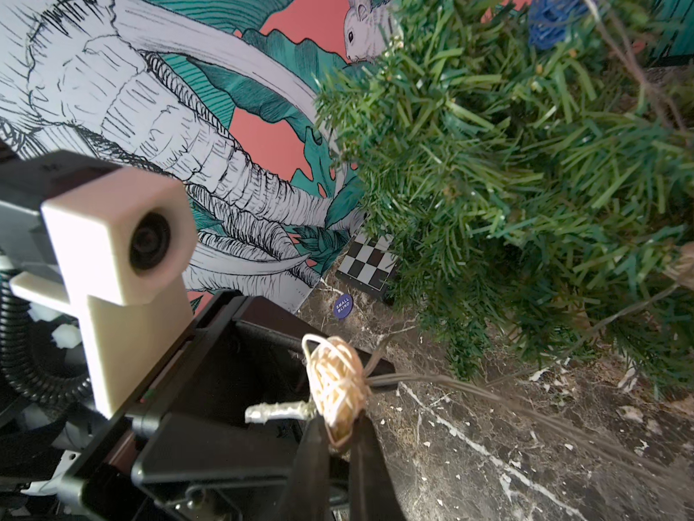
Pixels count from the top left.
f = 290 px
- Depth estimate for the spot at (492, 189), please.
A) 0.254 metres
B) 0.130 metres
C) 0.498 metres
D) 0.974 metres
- B
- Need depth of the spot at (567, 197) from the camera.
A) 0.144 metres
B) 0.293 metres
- A
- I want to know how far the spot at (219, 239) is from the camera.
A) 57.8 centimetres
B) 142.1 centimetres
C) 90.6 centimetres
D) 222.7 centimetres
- A
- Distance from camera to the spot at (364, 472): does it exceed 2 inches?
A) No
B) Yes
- B
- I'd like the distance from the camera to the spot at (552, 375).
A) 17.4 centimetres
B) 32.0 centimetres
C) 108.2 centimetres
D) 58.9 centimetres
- B
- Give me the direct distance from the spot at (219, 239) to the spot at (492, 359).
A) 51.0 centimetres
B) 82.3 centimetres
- A
